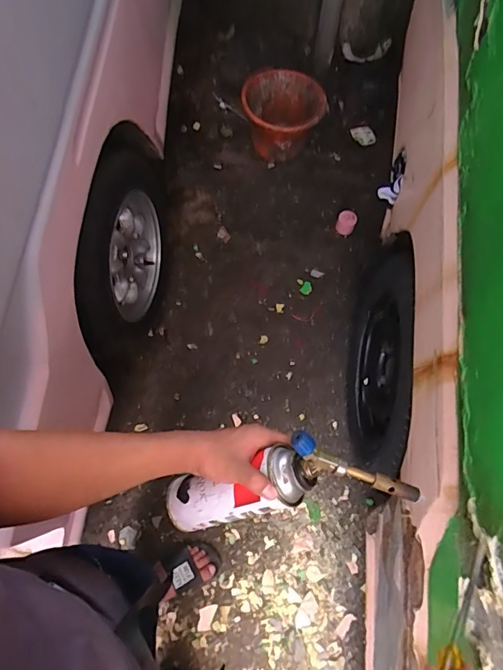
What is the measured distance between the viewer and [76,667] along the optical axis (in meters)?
0.29

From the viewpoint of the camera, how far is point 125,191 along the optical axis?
1057 mm

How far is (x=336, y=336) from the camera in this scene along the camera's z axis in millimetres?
1352

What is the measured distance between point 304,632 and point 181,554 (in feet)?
1.20

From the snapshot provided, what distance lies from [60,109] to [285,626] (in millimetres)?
1235

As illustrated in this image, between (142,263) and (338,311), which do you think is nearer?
(142,263)

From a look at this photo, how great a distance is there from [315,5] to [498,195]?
1.46 m

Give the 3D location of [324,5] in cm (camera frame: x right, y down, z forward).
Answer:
(23.6, -107.4, 143.0)

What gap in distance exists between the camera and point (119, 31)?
0.84 metres

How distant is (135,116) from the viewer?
941 mm

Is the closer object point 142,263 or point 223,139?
point 142,263

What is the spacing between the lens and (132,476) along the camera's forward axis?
0.44 m

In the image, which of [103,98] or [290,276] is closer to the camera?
[103,98]

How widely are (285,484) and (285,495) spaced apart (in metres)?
0.01

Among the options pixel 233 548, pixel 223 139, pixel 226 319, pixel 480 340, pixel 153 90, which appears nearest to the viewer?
pixel 480 340

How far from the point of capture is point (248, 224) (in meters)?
1.47

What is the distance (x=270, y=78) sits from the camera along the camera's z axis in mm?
1401

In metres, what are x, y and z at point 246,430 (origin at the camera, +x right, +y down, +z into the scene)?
(-0.005, 0.106, 0.489)

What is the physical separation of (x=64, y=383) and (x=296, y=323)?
71.5 centimetres

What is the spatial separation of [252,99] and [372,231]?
0.57 meters

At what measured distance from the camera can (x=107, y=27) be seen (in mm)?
784

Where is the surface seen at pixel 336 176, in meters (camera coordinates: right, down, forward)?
(0.290, -0.542, 1.501)

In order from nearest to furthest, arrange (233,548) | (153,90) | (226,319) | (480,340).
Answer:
(480,340)
(153,90)
(233,548)
(226,319)
